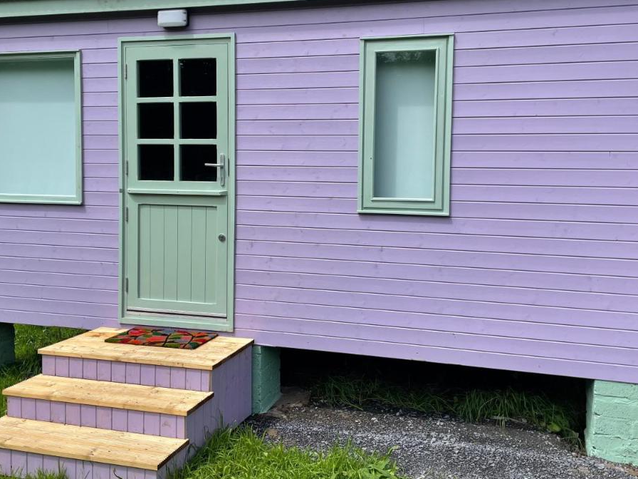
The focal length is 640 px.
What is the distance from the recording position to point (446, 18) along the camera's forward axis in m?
3.89

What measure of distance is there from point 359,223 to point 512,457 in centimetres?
166

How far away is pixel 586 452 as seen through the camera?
3887 millimetres

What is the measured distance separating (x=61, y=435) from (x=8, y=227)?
6.64ft

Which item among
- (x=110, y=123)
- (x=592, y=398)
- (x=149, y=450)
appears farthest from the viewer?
(x=110, y=123)

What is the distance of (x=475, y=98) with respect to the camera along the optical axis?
3893 mm

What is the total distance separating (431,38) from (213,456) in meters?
2.77

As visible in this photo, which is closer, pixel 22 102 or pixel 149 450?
pixel 149 450

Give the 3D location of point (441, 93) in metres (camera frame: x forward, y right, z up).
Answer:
(3.92, 0.76, 0.90)

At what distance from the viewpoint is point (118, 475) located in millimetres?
3189

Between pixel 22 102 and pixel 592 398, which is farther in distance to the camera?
pixel 22 102

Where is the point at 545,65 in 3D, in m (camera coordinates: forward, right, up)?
(3.77, 1.34, 1.03)

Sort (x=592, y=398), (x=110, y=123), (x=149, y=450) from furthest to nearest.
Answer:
(x=110, y=123)
(x=592, y=398)
(x=149, y=450)

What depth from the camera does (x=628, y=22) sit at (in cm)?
361

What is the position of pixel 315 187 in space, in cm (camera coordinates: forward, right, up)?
(422, -2, 34)

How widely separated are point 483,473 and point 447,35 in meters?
2.56

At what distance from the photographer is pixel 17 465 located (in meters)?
3.38

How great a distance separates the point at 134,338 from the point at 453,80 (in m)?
2.67

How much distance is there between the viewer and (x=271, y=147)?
14.1 feet

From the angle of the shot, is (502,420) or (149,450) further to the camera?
(502,420)

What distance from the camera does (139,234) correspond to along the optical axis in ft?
15.0

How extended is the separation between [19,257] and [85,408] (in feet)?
5.76

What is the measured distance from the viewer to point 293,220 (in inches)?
169
